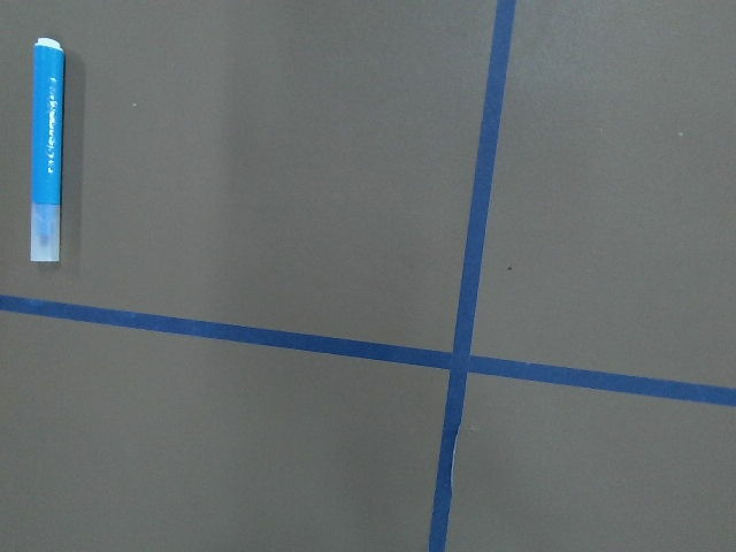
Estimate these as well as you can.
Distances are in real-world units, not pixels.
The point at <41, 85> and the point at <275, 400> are 235 mm apart.
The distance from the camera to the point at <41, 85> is 315 mm.
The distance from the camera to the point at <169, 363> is 329 mm.
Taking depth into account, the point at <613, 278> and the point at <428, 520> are 177 mm apart.
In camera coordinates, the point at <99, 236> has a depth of 330 mm.
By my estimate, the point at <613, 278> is 295 mm from the camera.
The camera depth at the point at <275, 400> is 322 mm.
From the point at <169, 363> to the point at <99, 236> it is 91 mm.
